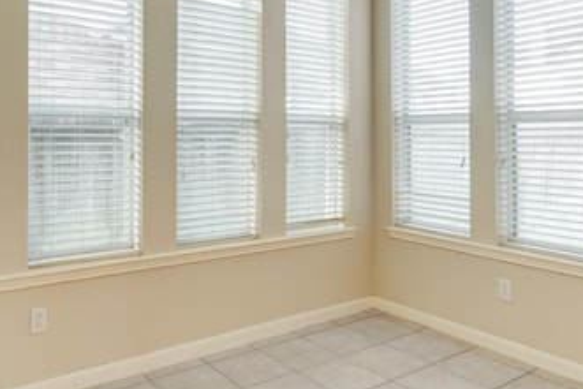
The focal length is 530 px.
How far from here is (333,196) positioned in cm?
403

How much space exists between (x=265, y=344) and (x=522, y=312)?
5.18 feet

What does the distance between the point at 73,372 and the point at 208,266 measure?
95 cm

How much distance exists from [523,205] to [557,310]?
0.61 metres

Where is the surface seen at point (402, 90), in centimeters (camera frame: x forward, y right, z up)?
(397, 81, 78)

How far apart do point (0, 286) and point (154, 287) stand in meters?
0.84

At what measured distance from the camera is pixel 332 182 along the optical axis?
4006mm

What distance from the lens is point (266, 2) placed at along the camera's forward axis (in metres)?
3.42

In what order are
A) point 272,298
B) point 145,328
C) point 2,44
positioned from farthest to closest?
point 272,298 > point 145,328 > point 2,44

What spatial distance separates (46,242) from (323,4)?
2476 mm

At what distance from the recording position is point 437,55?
3717 millimetres

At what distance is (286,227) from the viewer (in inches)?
147

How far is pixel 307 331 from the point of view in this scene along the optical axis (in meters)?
3.80

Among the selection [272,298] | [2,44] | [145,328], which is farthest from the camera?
[272,298]

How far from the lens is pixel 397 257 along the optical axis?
4.14 meters

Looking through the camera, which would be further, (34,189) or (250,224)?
(250,224)

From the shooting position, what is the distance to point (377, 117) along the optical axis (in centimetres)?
415

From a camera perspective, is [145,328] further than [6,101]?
Yes

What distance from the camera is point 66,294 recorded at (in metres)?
2.74

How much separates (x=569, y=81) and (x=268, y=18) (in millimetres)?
1813

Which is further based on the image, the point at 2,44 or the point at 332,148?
the point at 332,148

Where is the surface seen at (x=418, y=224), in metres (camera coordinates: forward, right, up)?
(4.02, 0.90, -0.20)

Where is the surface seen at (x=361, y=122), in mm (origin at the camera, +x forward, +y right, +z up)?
(4110, 529, 565)
